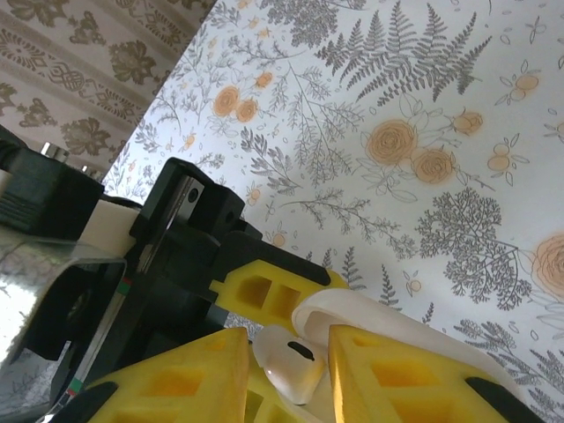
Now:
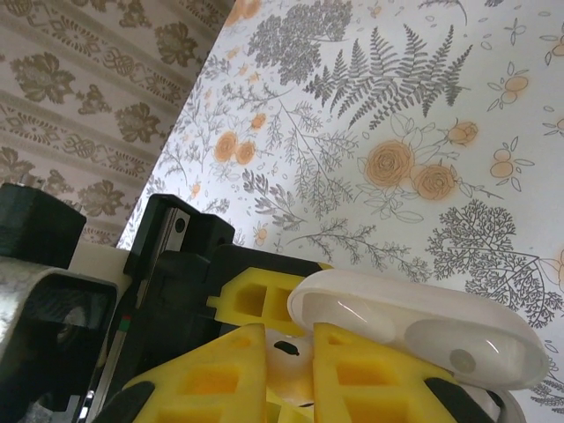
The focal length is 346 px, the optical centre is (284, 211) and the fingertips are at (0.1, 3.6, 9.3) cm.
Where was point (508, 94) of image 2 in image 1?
[517, 91]
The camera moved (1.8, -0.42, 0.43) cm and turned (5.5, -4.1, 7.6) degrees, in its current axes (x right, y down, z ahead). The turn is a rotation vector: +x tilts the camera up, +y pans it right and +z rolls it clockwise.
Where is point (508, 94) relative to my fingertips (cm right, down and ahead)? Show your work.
Match in image 1: (517, 91)
Lens distortion: small
With the camera's turn undone = (517, 91) rotated by (-5.5, 4.1, -7.6) degrees = (530, 91)
Disparity in x = 530 - 508 = 22 px
Pixels from centre = 530 - 284 = 246 px
Depth = (focal length * move right - pixels from centre * move ahead) / disparity = (346 * 1.8 - 246 * 0.43) / 22 = (622.8 - 105.78) / 22 = 517.02 / 22 = 23.5 cm
Right of the camera: about 15.4 cm
Down from the camera: about -8.0 cm
Offset = (right, down, depth) - fingertips = (15.4, -8.0, 23.5) - (0.1, 3.6, 9.3) = (15.3, -11.6, 14.2) cm
Between the fingers? no
